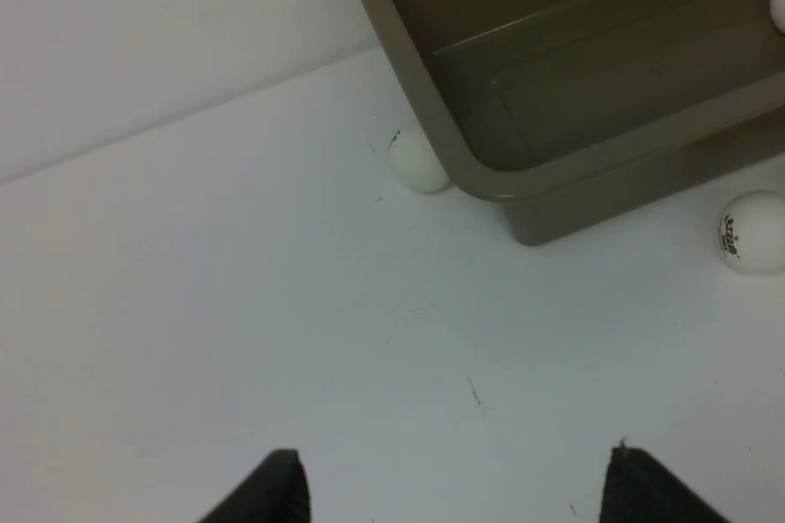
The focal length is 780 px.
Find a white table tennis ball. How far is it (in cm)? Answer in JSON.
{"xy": [760, 220], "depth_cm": 36.9}
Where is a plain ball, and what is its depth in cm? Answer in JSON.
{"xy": [419, 170], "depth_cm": 43.1}
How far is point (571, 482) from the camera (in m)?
0.354
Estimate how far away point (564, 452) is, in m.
0.362
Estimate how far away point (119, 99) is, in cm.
48.7
